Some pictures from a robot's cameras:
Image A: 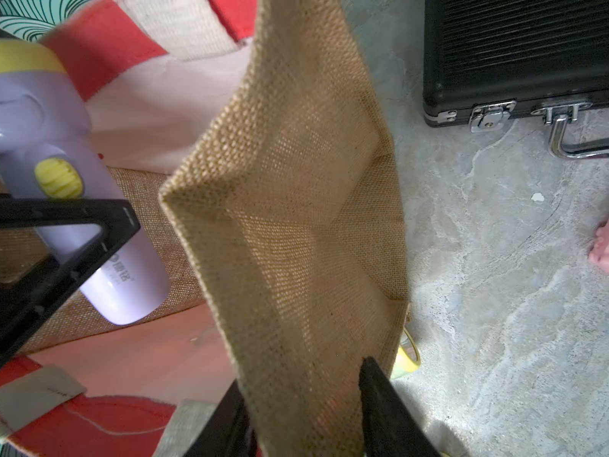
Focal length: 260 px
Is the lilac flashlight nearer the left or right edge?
left

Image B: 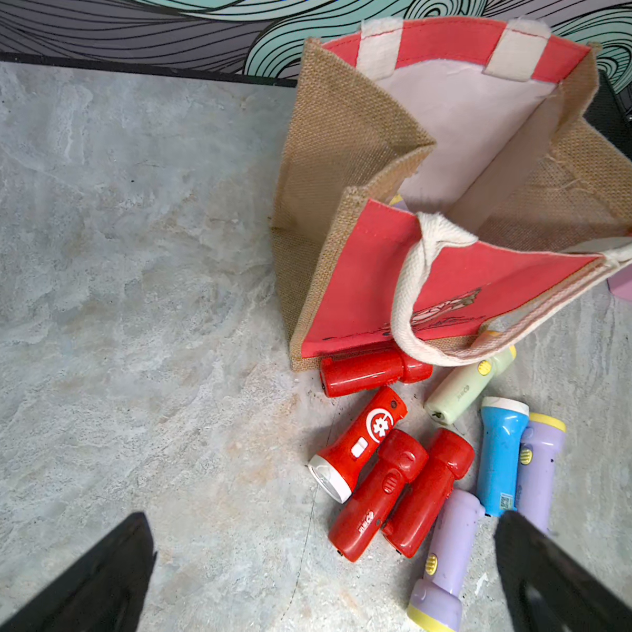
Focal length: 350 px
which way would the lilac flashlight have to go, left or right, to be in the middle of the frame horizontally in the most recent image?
left

